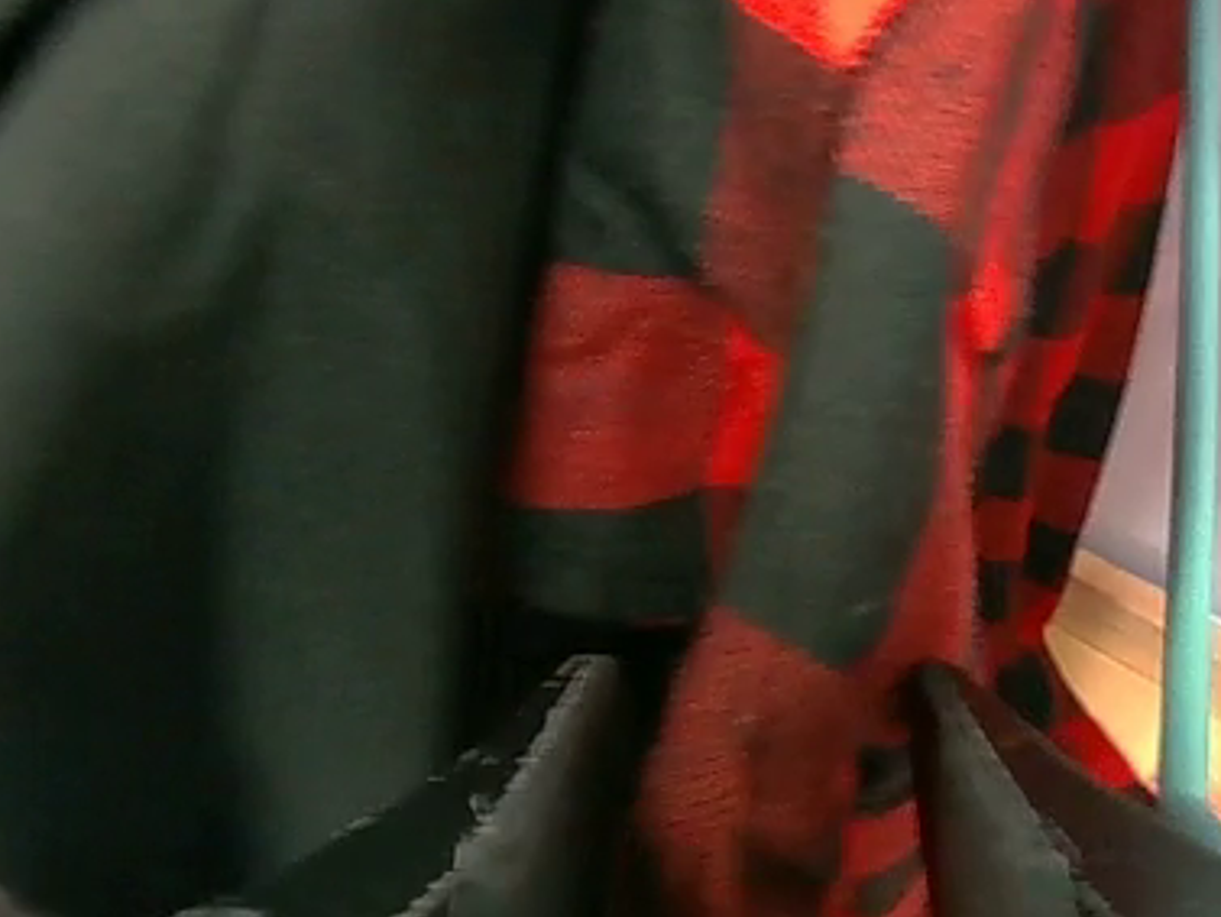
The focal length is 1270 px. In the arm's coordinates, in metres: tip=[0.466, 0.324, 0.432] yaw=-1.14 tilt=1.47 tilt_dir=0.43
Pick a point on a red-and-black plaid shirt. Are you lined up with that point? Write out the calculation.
Red-and-black plaid shirt: pixel (869, 160)
Spot straight below the gripper: (762, 687)
Gap right in the picture: about 0.007 m
Gap up in the picture: about 0.019 m
Picture right, in the arm's axes = (cos(yaw), sin(yaw)) = (cos(-1.14), sin(-1.14)) = (0.418, -0.909)
Picture up, in the arm's axes = (-sin(yaw), cos(yaw)) = (0.909, 0.418)
Move = gap right * picture right + gap up * picture up = 0.007 * (0.418, -0.909) + 0.019 * (0.909, 0.418) = (0.020, 0.002) m
New position = tip + move = (0.466, 0.324) + (0.020, 0.002) = (0.486, 0.326) m
Distance to move = sqrt(0.020^2 + 0.002^2) = 0.02010 m
Lined up (within 0.02 m)? 0.02010 >= 0.02, so no
